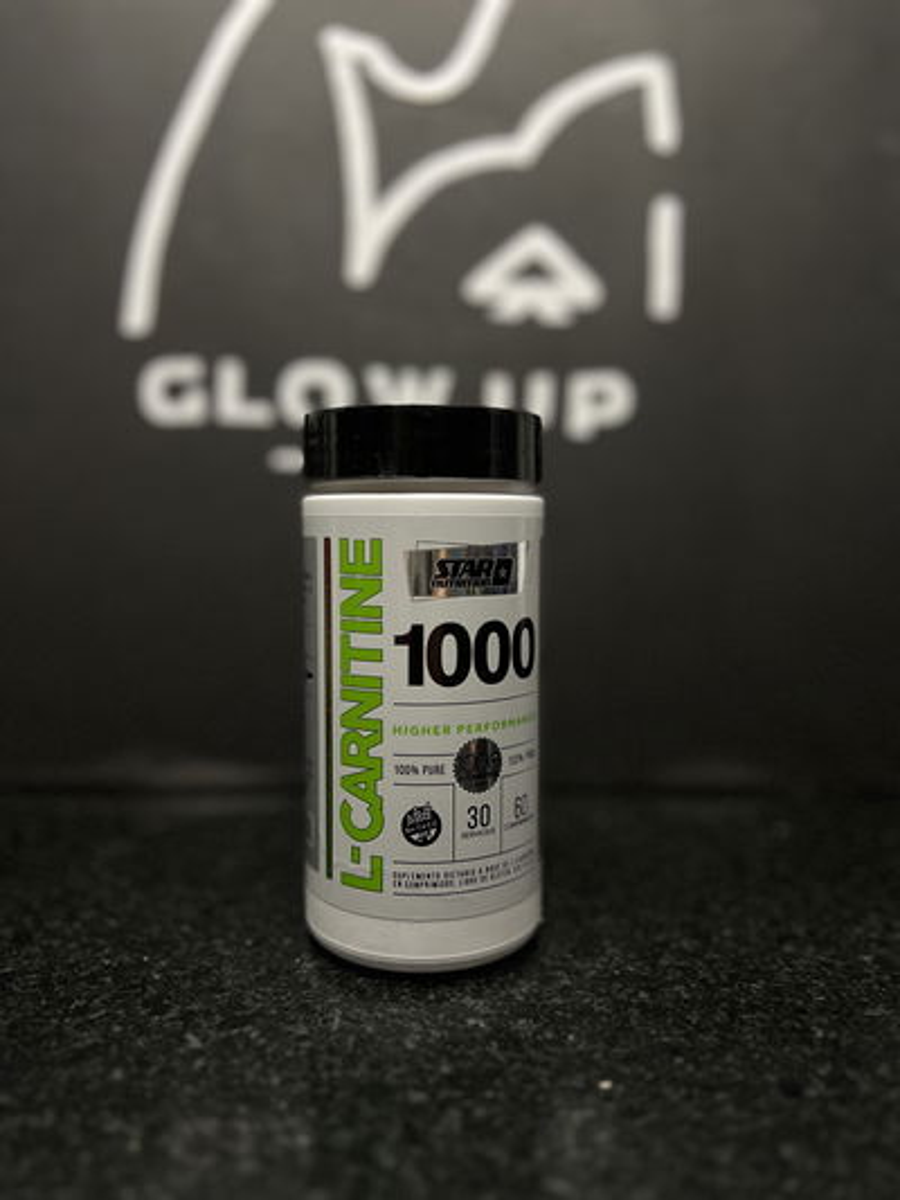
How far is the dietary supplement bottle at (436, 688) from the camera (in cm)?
24.7
